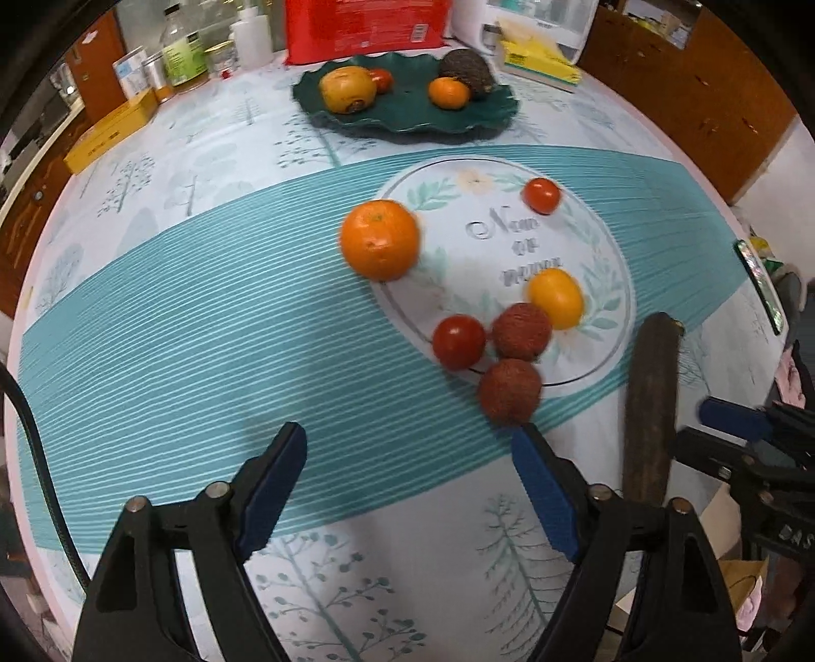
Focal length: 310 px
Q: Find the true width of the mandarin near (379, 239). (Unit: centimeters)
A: 4.3 cm.
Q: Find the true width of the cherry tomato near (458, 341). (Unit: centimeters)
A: 2.8 cm.
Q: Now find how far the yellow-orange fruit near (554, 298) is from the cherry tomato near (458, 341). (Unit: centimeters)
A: 6.2 cm.
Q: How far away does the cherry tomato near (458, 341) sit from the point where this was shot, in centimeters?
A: 14.3 cm.
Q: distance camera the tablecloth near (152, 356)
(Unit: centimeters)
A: 15.0 cm.
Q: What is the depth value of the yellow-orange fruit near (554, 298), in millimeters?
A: 155 mm.
